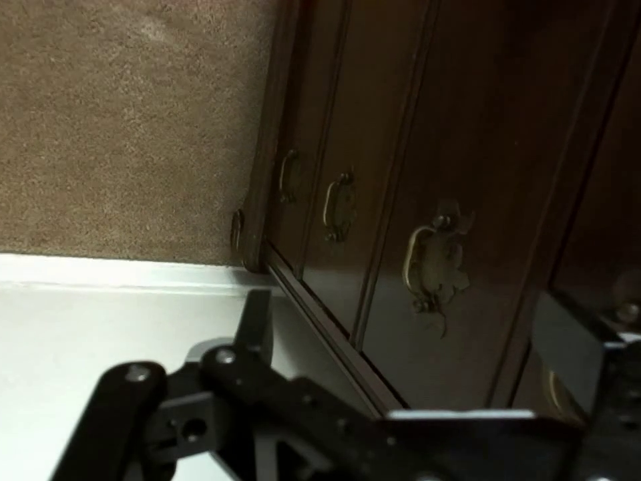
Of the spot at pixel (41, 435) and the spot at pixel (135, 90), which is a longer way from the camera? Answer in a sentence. From the camera's viewpoint, the farther of the spot at pixel (41, 435) and the spot at pixel (135, 90) is the spot at pixel (135, 90).
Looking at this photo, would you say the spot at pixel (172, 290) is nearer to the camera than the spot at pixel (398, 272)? no
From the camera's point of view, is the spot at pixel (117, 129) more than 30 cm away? yes
